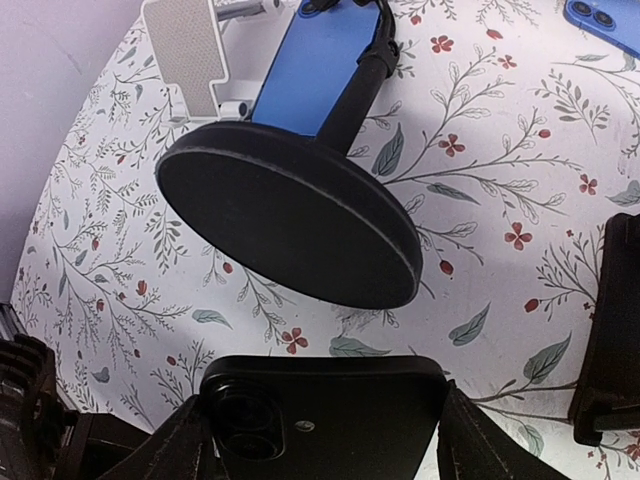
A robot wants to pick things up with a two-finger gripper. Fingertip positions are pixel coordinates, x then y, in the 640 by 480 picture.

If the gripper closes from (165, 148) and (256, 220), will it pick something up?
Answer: No

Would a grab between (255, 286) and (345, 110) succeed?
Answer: Yes

